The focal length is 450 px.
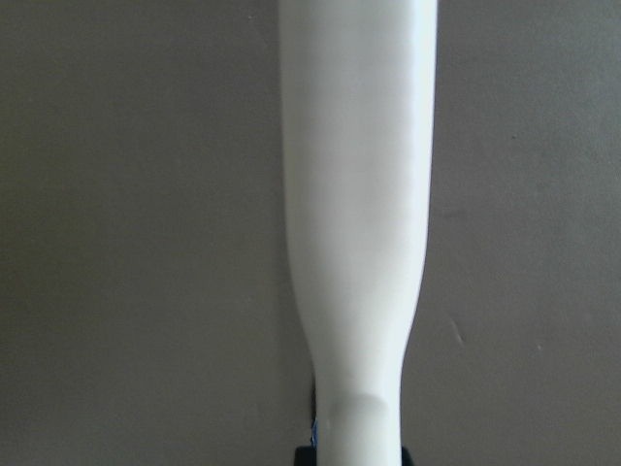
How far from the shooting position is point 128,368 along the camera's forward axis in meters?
0.28

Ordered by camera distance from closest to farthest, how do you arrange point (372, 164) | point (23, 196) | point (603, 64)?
point (372, 164) < point (603, 64) < point (23, 196)

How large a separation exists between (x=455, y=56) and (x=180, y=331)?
22.6 centimetres

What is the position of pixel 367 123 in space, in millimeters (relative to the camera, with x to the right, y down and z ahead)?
(13, -25, 102)

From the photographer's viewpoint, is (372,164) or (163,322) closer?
(372,164)

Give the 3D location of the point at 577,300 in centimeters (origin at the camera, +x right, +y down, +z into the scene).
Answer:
(15.1, 3.9, 25.3)

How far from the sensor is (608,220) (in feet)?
0.81

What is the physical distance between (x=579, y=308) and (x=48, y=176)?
32.3cm

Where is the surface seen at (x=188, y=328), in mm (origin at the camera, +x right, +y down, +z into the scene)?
(-75, 60, 276)

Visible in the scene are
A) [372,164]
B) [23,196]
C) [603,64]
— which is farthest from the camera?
[23,196]

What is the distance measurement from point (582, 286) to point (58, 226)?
1.022 feet

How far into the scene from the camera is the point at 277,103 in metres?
0.26

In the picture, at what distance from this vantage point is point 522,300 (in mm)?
256

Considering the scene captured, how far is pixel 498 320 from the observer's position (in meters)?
0.26

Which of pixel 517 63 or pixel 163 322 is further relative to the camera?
pixel 163 322

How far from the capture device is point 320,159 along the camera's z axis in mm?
105

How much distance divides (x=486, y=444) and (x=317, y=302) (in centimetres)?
21.9

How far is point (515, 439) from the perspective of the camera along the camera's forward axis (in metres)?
0.27

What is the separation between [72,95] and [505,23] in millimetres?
249

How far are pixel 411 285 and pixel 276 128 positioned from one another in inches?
6.70

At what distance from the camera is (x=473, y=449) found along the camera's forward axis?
0.27 meters

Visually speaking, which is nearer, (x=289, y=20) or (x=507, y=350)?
(x=289, y=20)

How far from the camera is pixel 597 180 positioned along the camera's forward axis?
244mm
